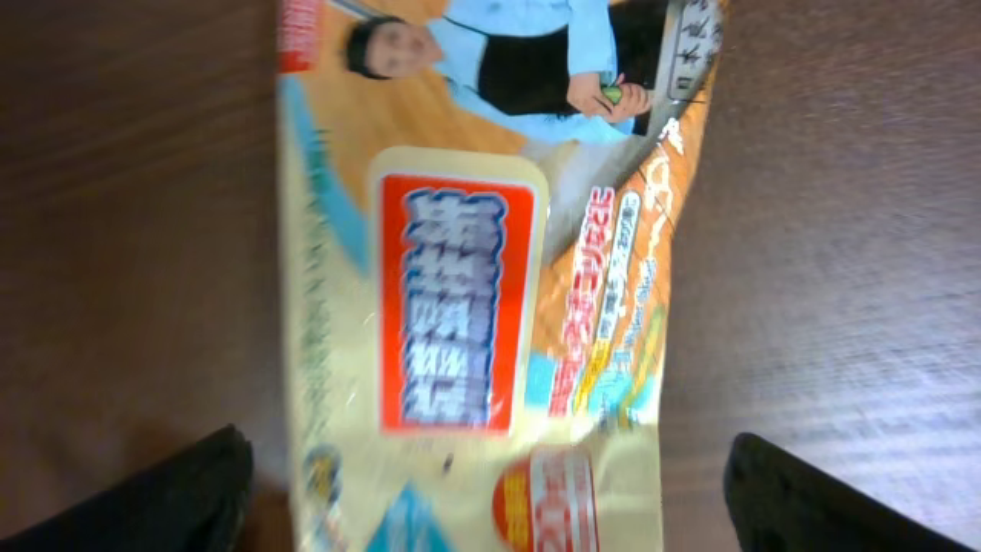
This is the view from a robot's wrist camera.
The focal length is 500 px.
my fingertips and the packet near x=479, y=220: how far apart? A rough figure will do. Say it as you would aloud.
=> Three inches.
